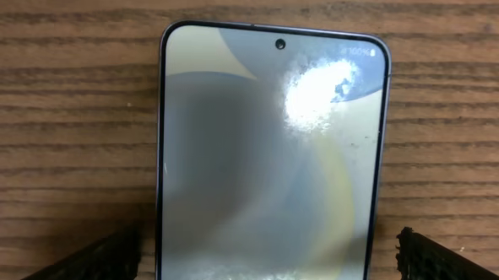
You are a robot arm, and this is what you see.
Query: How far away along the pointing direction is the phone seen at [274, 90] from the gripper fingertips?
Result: 23 mm
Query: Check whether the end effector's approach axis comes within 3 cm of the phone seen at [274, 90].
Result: Nope
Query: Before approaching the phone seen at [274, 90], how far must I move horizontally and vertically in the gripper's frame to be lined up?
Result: Right: 2 mm; up: 48 mm
